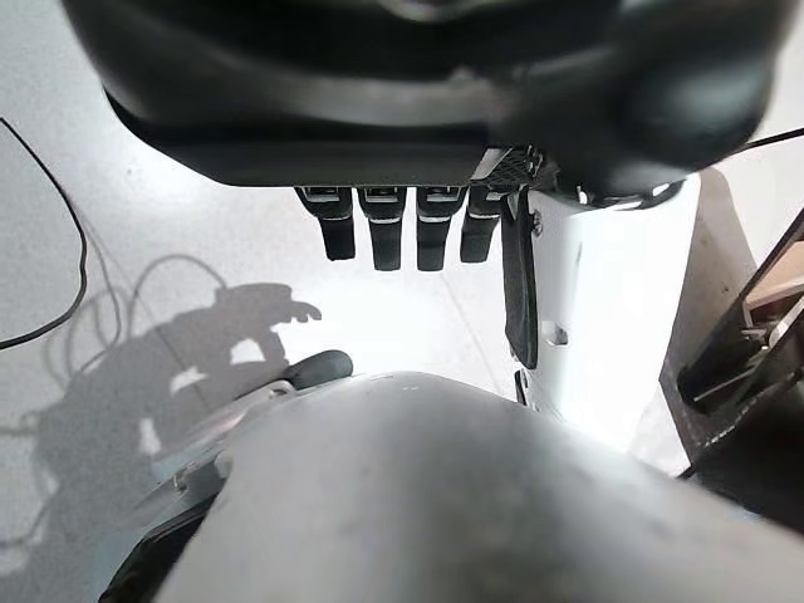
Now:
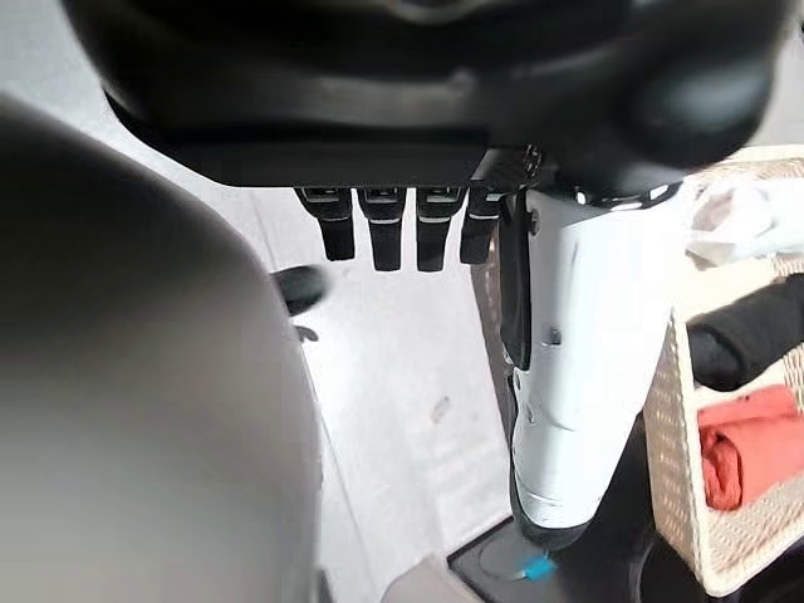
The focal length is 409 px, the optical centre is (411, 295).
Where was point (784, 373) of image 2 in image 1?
out of view
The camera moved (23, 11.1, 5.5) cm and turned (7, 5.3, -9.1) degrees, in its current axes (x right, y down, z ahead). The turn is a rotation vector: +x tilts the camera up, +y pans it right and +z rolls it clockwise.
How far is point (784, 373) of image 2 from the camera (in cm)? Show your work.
Match in image 1: out of view, so can't triangulate
Estimated depth ≈ 58.0 cm
